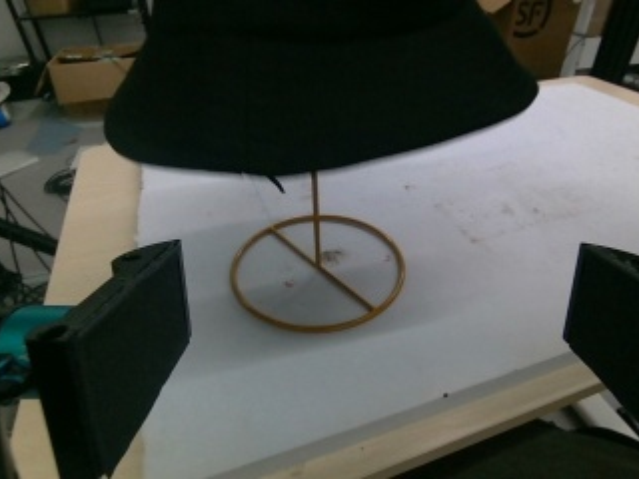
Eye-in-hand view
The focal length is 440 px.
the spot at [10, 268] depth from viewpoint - 143 cm
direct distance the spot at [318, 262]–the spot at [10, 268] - 143 cm
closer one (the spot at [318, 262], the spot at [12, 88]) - the spot at [318, 262]
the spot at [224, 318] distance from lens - 36 cm
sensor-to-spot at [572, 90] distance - 77 cm
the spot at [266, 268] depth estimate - 41 cm
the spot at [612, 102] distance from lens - 72 cm
